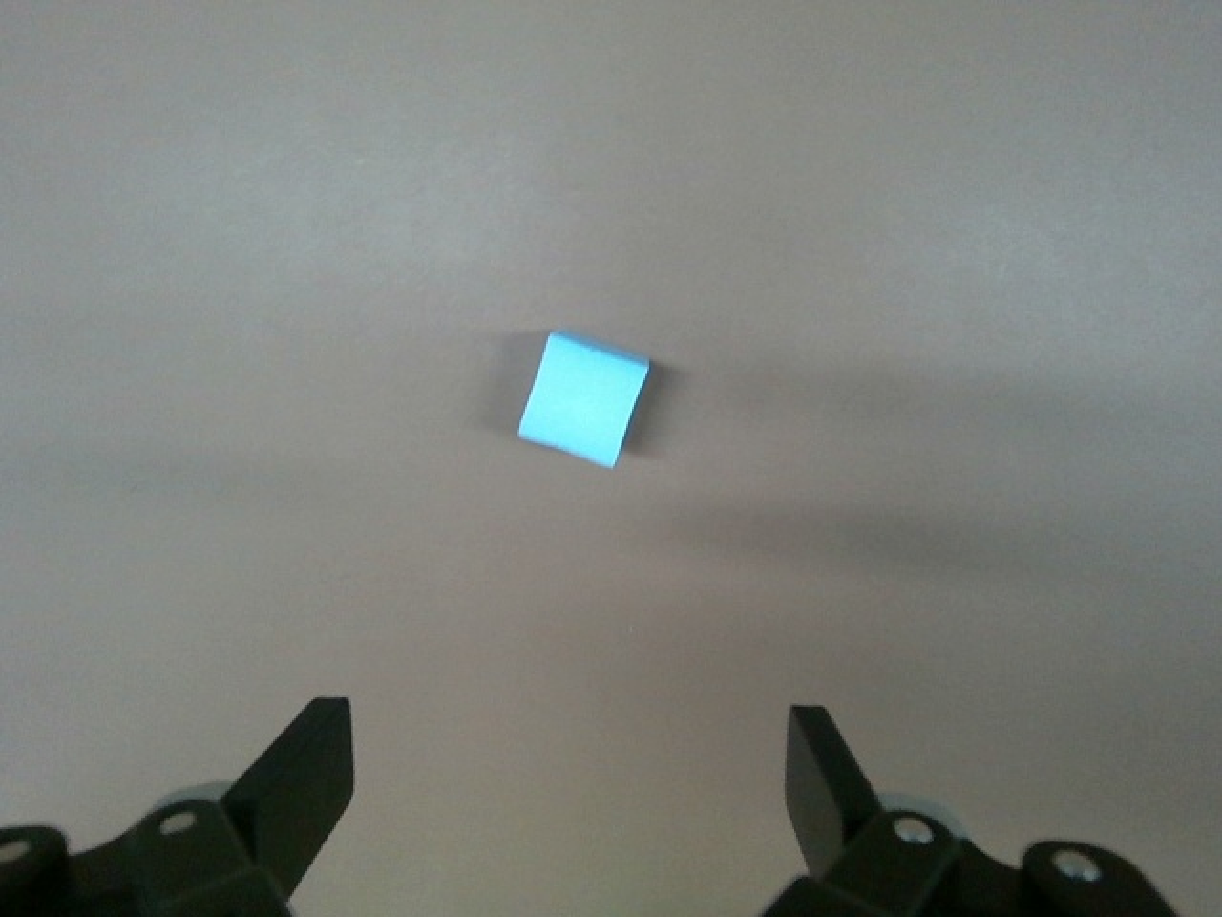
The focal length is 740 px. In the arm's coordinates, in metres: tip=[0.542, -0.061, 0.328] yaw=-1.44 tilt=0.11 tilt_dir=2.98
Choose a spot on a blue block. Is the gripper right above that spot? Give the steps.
Blue block: pixel (587, 383)
Going straight down, the gripper lands at: (617, 464)
Error right in the image ≈ -0.014 m
Error up in the image ≈ 0.058 m
Image right, in the arm's axes = (cos(yaw), sin(yaw)) = (cos(-1.44), sin(-1.44)) = (0.130, -0.991)
Image up, in the arm's axes = (-sin(yaw), cos(yaw)) = (0.991, 0.130)
Move = error right × image right + error up × image up = -0.014 × (0.130, -0.991) + 0.058 × (0.991, 0.130) = (0.056, 0.021) m
New position = tip + move = (0.542, -0.061) + (0.056, 0.021) = (0.598, -0.040) m
Distance to move = √(0.056² + 0.021²) = 0.060 m
Lined up (within 0.02 m)? 0.060 ≥ 0.02, so no
